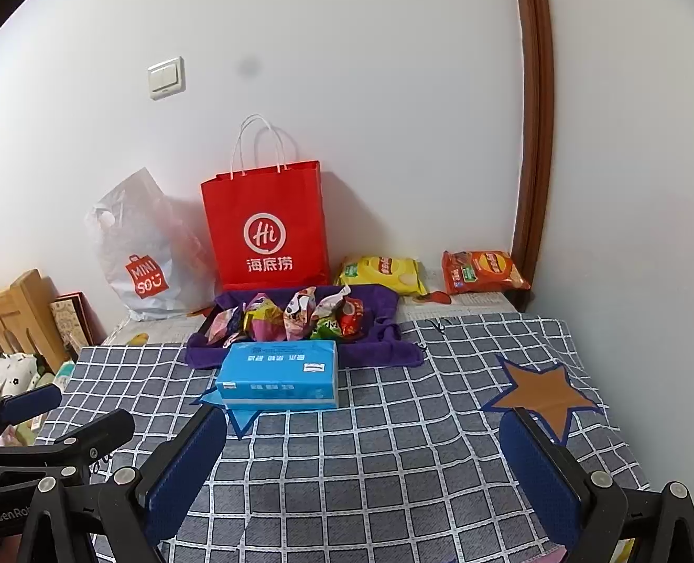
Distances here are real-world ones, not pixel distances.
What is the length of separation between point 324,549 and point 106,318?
960 mm

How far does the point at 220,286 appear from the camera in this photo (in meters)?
0.692

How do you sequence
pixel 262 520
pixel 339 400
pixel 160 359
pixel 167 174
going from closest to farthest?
1. pixel 262 520
2. pixel 339 400
3. pixel 160 359
4. pixel 167 174

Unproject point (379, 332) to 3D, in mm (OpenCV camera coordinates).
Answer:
(52, 81, 509)

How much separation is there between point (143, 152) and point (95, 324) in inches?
23.61

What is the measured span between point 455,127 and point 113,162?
79.8cm

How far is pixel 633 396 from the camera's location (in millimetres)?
340

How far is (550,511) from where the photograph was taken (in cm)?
5.8

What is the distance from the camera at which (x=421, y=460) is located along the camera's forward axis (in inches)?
12.23

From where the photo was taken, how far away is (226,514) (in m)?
0.257

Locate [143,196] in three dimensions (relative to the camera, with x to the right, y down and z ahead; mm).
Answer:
(-391, -174, 519)

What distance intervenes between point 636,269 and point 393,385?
1.419 ft

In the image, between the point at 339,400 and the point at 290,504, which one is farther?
the point at 339,400

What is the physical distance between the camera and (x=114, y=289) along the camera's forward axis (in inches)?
23.78

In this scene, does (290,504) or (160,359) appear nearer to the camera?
(290,504)

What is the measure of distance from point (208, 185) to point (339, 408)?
461 millimetres

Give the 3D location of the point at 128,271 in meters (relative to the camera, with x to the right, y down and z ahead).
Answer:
(-0.476, -0.035, 0.587)

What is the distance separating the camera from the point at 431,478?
0.286m

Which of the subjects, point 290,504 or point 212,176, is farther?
point 212,176

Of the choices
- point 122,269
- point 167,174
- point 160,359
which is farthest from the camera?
point 167,174

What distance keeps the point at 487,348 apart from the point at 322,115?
0.541 metres

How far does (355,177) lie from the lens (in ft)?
2.188

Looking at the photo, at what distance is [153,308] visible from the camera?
0.623 m
